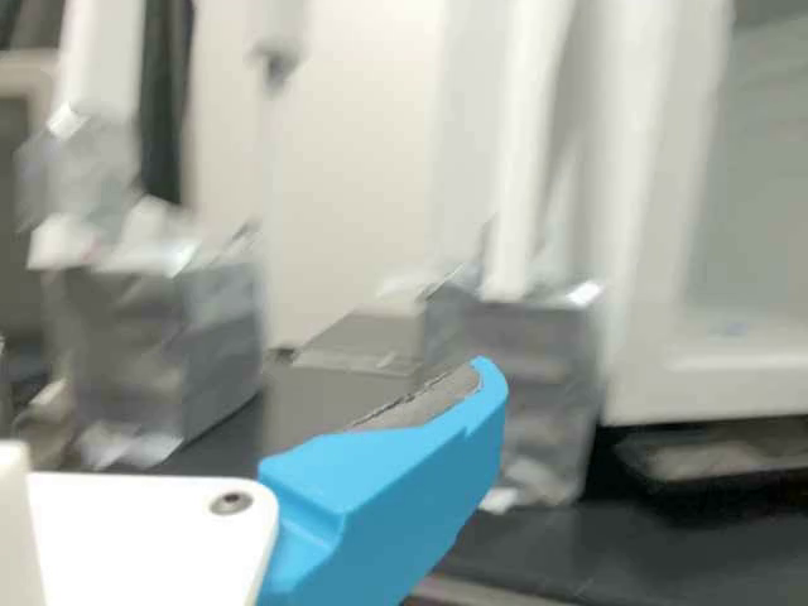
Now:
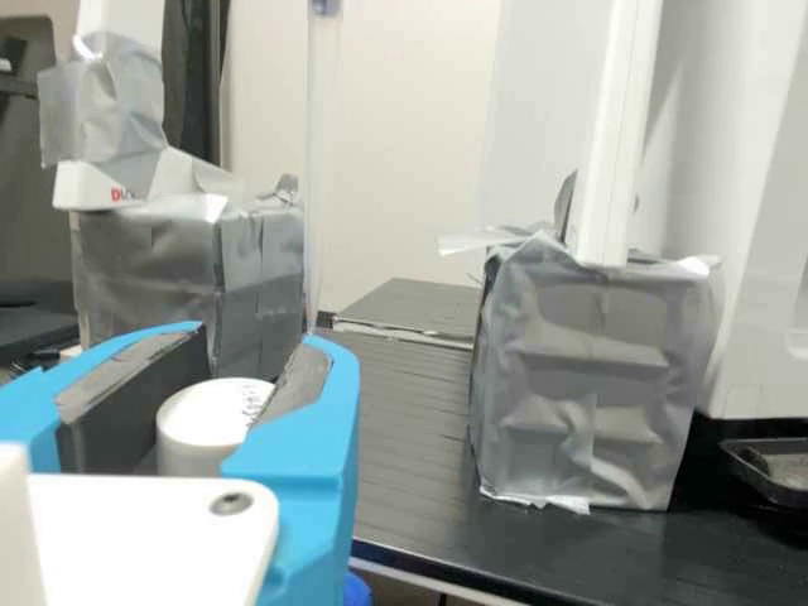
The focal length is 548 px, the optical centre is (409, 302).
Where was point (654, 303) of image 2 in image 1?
[548, 330]
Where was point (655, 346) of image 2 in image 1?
[552, 365]
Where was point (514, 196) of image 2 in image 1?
[452, 236]
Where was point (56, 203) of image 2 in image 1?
[32, 262]
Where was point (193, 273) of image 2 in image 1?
[160, 318]
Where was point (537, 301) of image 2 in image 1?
[454, 332]
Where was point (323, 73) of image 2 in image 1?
[271, 146]
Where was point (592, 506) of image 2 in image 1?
[511, 505]
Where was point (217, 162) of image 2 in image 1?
[181, 201]
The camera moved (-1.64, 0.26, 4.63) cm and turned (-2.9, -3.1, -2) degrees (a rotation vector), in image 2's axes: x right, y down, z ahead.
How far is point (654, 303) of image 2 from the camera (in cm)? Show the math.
In image 1: (548, 330)
Lens distortion: small
With the camera's turn undone = (548, 330) rotated by (2.9, 3.1, 2) degrees = (579, 308)
Shift in x = 579 - 654 = -75 px
Pixels from centre = 579 - 409 = 170 px
Depth = (focal length · move right - pixels from centre · move ahead) / shift = (548 · (-1.64) - 170 · 4.63) / (-75) = (-898.72 - 787.1) / (-75) = -1685.82 / (-75) = 22.5 cm
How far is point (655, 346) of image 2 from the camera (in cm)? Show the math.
In image 1: (552, 365)
Lens distortion: small
With the camera's turn undone = (552, 365) rotated by (2.9, 3.1, 2) degrees = (582, 343)
Shift in x = 582 - 655 = -73 px
Pixels from centre = 582 - 409 = 173 px
Depth = (focal length · move right - pixels from centre · move ahead) / shift = (548 · (-1.64) - 173 · 4.63) / (-73) = (-898.72 - 800.99) / (-73) = -1699.71 / (-73) = 23.3 cm
